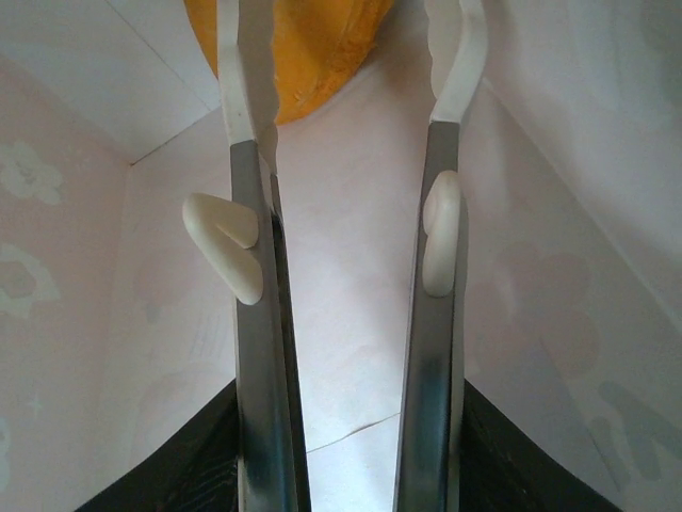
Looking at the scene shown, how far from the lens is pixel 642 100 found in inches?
7.17

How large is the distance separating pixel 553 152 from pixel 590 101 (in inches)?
1.09

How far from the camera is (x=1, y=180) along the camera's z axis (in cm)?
30.8

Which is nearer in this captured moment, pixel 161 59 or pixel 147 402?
pixel 147 402

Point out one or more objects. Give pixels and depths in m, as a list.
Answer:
- paper bag (553, 213): 0.188 m

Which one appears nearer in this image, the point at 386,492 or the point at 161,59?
the point at 386,492

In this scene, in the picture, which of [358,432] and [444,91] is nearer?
[444,91]

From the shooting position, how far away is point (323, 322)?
0.221m

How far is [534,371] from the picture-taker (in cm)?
18.1

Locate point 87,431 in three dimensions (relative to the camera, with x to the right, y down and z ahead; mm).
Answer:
(-161, 113, 263)

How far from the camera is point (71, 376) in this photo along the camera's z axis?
27.7 cm

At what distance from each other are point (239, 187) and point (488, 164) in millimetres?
146

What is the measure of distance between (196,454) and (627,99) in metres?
0.217

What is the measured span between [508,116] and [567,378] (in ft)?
0.407

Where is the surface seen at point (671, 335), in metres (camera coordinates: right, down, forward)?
(0.132, 0.033, 0.165)

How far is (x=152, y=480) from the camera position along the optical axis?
0.055 meters

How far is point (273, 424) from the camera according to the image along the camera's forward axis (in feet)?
0.244

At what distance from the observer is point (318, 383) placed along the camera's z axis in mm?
215
